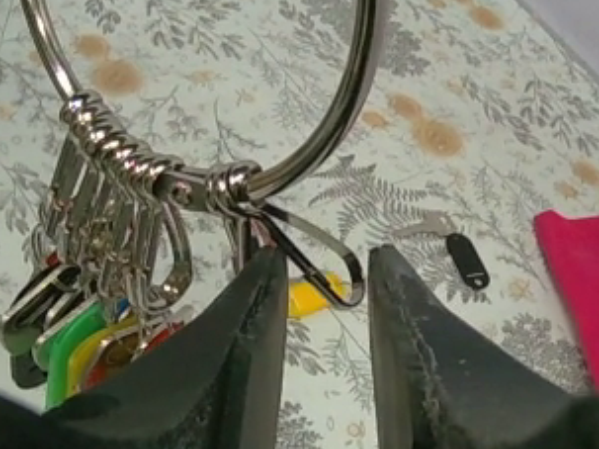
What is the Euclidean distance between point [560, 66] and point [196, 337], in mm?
746 millimeters
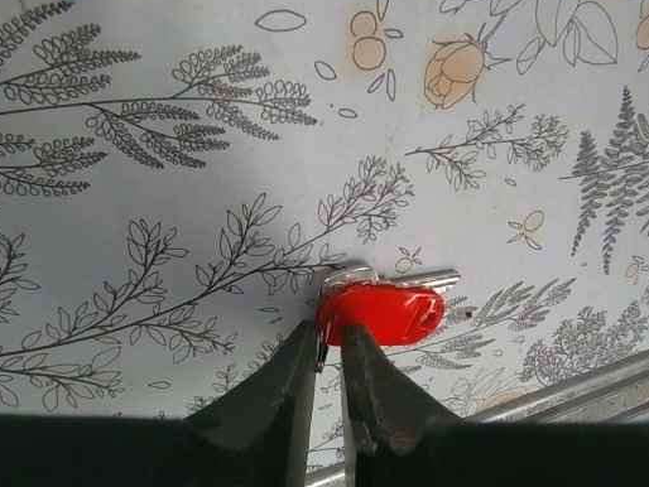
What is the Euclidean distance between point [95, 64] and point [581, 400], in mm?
253 millimeters
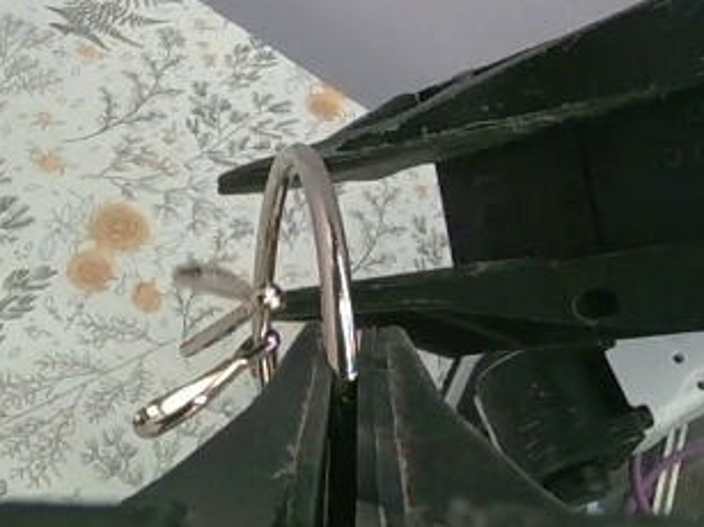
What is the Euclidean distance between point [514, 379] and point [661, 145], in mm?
289 millimeters
